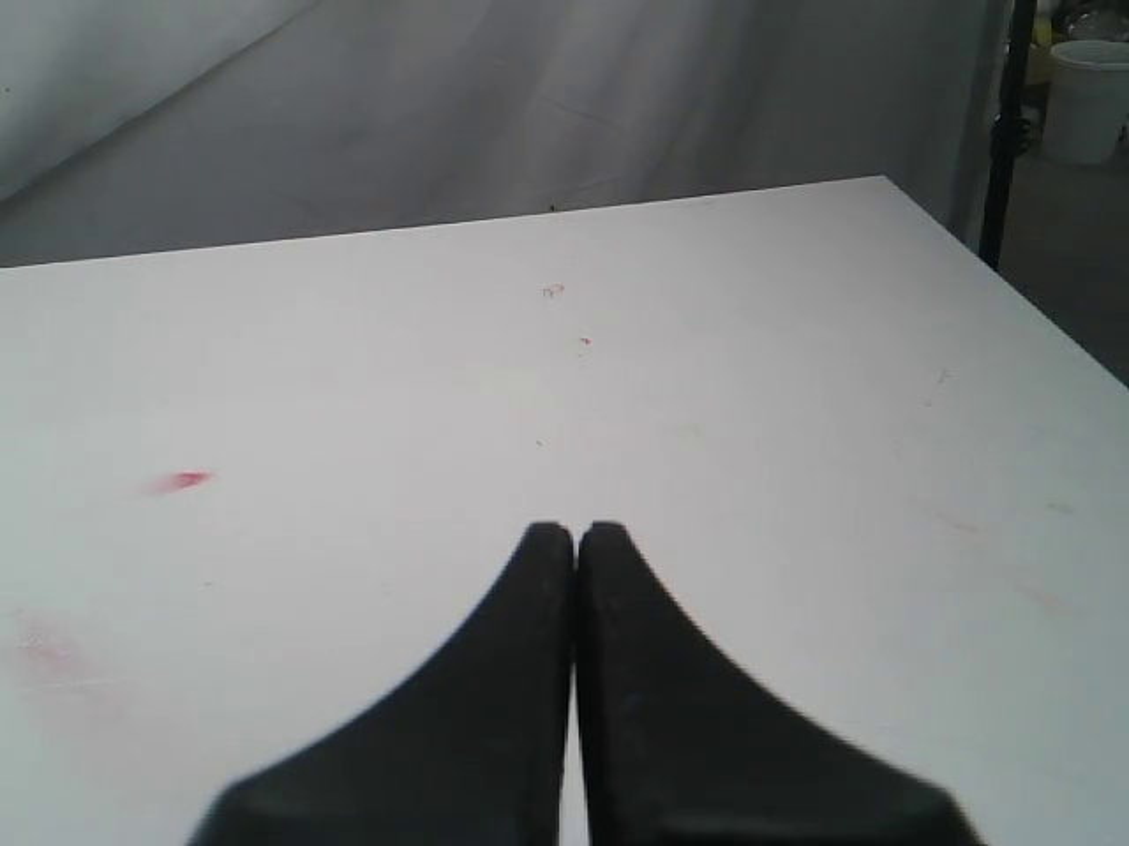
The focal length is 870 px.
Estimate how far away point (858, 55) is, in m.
0.960
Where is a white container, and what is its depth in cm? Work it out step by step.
Pixel: (1087, 110)
Edge pixels: (1085, 41), (1085, 163)
Apparent size = 163 − 41 = 122 px
Actual size ≈ 34.2 cm
Distance = focal length × actual size / apparent size = 870 × 34.2 / 122 = 243.9 cm
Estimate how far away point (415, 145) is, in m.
0.940
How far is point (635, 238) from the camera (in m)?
0.630
